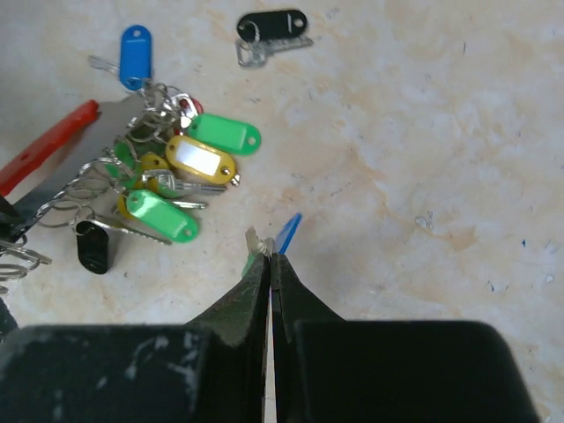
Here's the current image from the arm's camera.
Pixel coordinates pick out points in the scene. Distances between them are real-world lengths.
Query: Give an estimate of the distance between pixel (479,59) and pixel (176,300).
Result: 25.7 cm.
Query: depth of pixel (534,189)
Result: 21.6 cm.
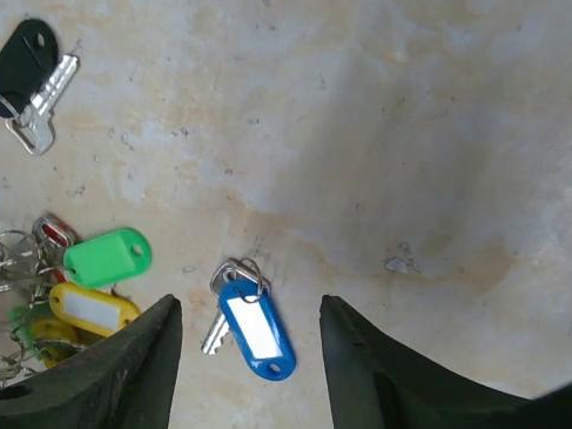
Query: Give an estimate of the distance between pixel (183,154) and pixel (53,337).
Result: 12.0 cm.
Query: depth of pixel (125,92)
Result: 17.3 cm.
